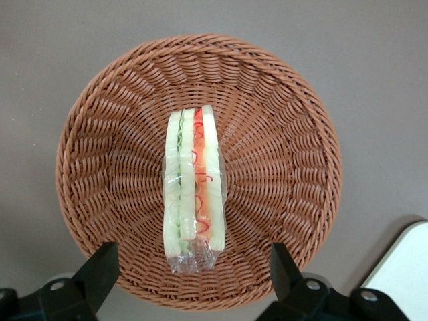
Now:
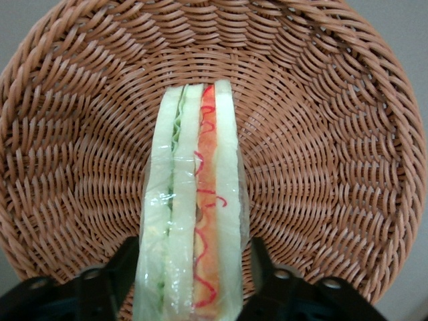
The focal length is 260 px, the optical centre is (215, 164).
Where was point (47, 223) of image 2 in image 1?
[94, 209]
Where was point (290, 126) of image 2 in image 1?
[255, 131]
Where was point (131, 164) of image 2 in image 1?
[149, 165]
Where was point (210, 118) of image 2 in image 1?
[200, 130]
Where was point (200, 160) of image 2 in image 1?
[196, 155]
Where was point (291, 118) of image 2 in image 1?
[255, 126]
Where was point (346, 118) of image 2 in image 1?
[291, 123]
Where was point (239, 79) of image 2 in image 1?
[218, 103]
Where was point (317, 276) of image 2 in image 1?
[284, 235]
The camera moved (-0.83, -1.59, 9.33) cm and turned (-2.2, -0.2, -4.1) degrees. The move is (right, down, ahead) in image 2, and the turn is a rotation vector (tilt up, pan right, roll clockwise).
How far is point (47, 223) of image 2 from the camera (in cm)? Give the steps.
Match in image 1: (94, 209)
Lens distortion: small
With the camera's turn undone = (94, 209) rotated by (2.2, 0.2, 4.1) degrees = (93, 190)
Disparity in x = 93 - 47 = 46 px
Pixels from centre = 93 - 215 = -122 px
Depth = (focal length * move right - pixels from centre * move ahead) / disparity = (260 * (-0.83) - (-122) * 9.33) / 46 = (-215.8 - (-1138.26)) / 46 = 922.46 / 46 = 20.1 cm
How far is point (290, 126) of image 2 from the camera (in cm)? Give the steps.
Match in image 1: (255, 131)
Lens distortion: small
With the camera's turn undone = (255, 131) rotated by (2.2, 0.2, 4.1) degrees = (259, 124)
Disparity in x = 259 - 290 = -31 px
Pixels from centre = 259 - 215 = 44 px
Depth = (focal length * move right - pixels from centre * move ahead) / disparity = (260 * (-0.83) - 44 * 9.33) / (-31) = (-215.8 - 410.52) / (-31) = -626.32 / (-31) = 20.2 cm
